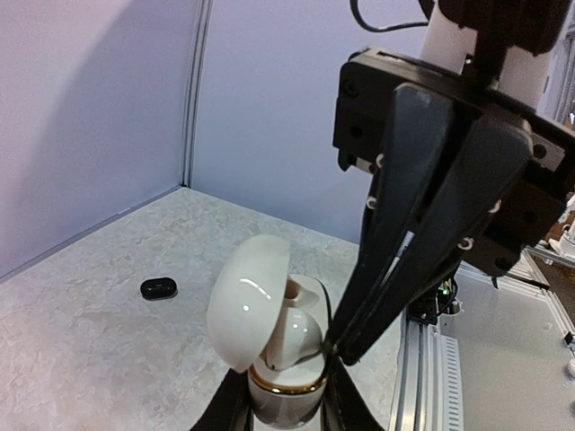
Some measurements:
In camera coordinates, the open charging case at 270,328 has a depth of 6.8 cm.
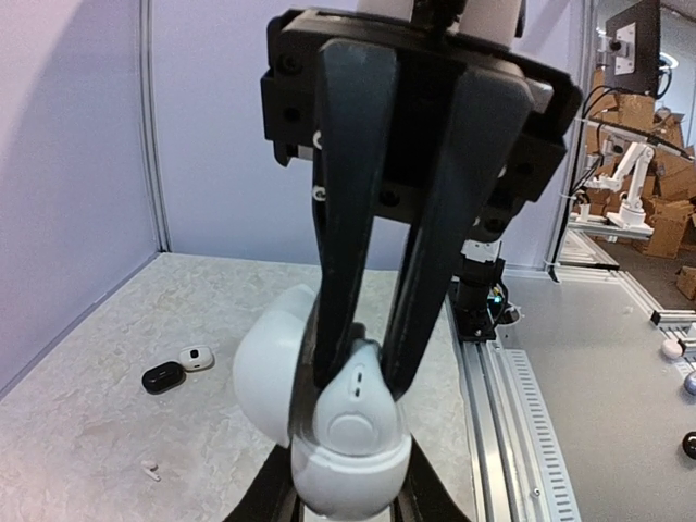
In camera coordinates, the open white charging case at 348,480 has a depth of 5.8 cm.
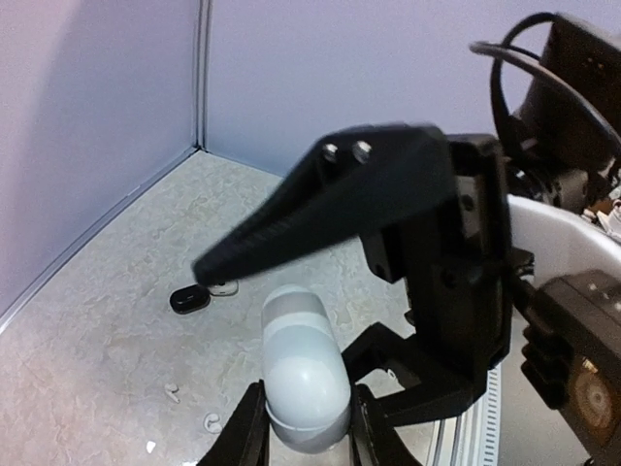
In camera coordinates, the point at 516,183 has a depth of 12.5 cm.
